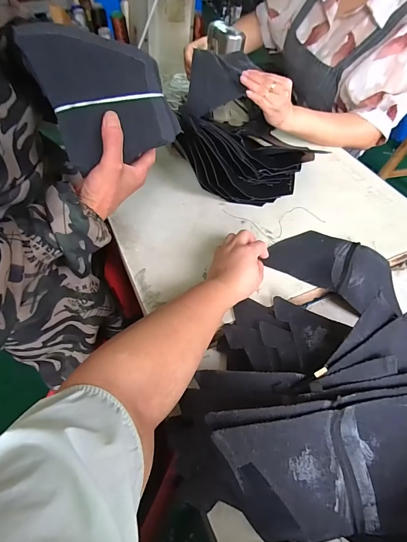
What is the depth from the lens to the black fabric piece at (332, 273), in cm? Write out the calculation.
Opposite edges: (273, 245), (400, 311)
Actual size across the view ≈ 23.1 cm
Apparent size = √((400 − 273)² + (311 − 245)²) = 143 px
Focal length ≈ 330 px
Depth = focal length × actual size ÷ apparent size = 330 × 23.1 ÷ 143 = 53.3 cm
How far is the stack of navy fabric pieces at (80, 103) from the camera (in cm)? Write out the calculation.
Opposite edges: (58, 24), (127, 164)
Actual size across the view ≈ 16.8 cm
Apparent size = √((127 − 58)² + (164 − 24)²) = 156 px
Depth = focal length × actual size ÷ apparent size = 330 × 16.8 ÷ 156 = 35.5 cm
